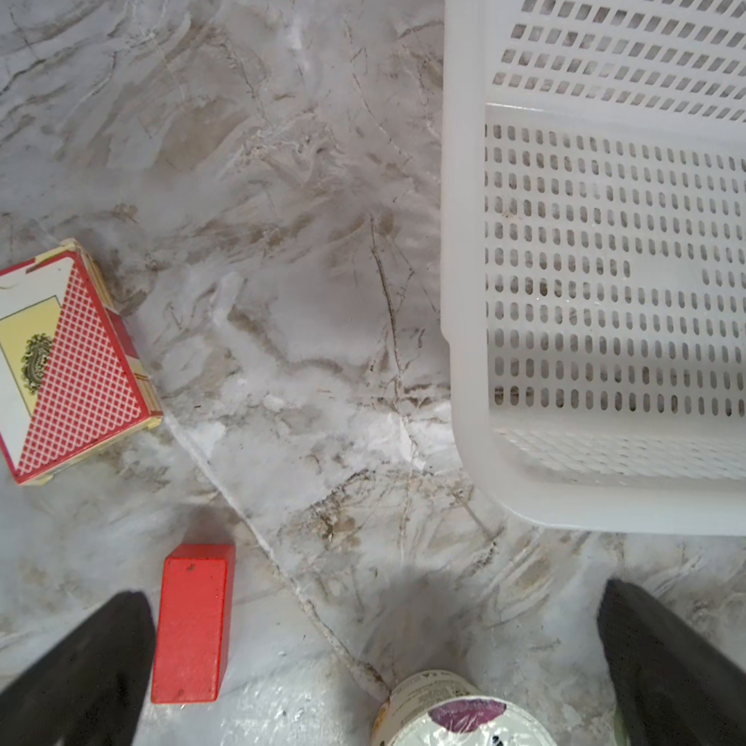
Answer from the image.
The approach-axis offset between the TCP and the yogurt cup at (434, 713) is 1.7 in.
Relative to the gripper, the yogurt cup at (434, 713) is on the right.
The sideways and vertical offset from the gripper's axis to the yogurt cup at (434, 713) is 0.9 in right and 4.9 in down.
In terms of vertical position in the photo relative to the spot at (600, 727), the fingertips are further up.
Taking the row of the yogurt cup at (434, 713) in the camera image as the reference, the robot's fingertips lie above it.
